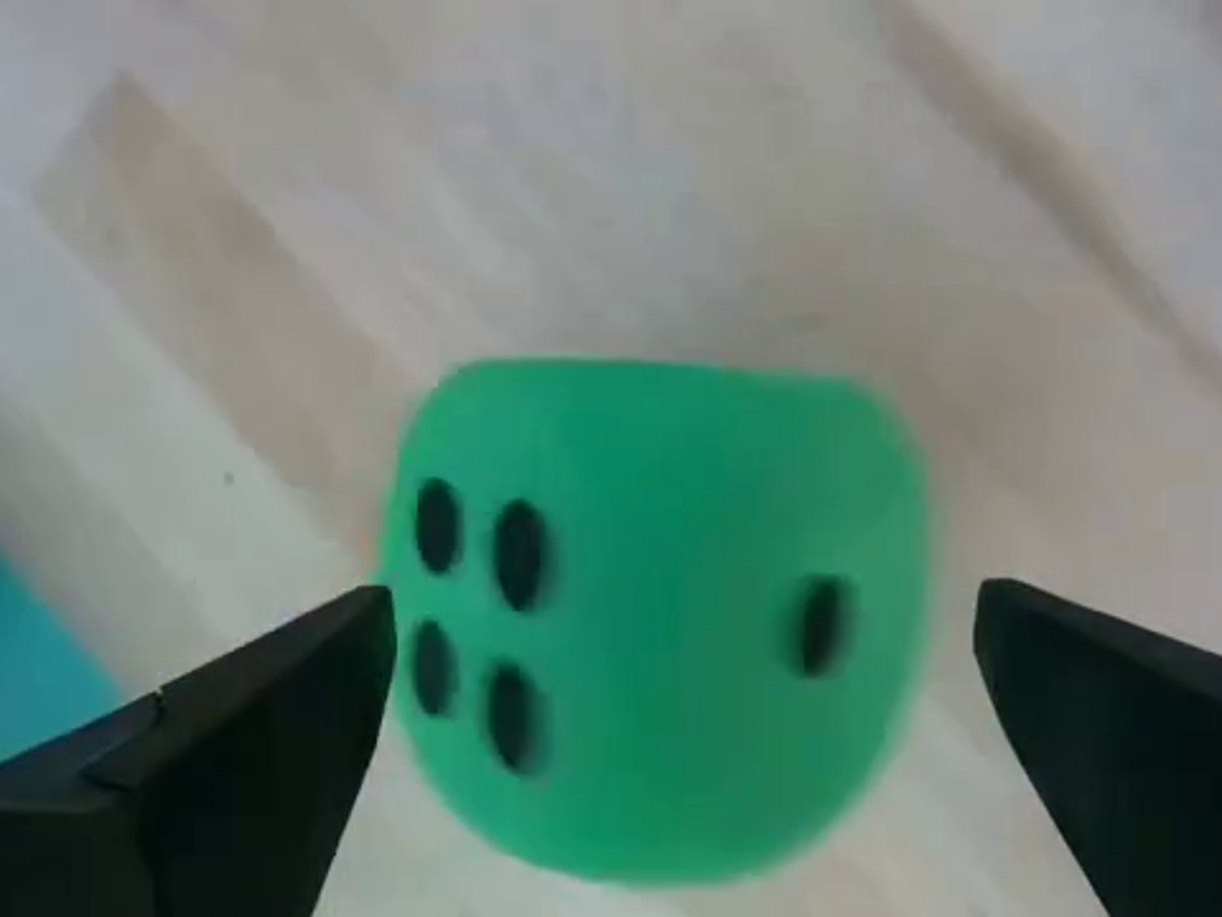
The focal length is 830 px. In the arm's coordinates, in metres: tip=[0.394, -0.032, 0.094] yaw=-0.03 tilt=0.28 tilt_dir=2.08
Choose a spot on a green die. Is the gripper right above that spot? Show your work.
Green die: at (655, 548)
Where the gripper would land: (684, 610)
Error right in the picture ≈ -0.004 m
Error up in the picture ≈ 0.009 m
Picture right, in the arm's axes = (cos(yaw), sin(yaw)) = (cos(-0.03), sin(-0.03)) = (1.000, -0.030)
Picture up, in the arm's axes = (-sin(yaw), cos(yaw)) = (0.030, 1.000)
Move = error right · picture right + error up · picture up = -0.004 · (1.000, -0.030) + 0.009 · (0.030, 1.000) = (-0.004, 0.009) m
Goal = tip + move = (0.394, -0.032) + (-0.004, 0.009) = (0.390, -0.023) m
Distance to move = √((-0.004)² + 0.009²) = 0.010 m
Lined up (within 0.02 m)? 0.010 < 0.02, so yes
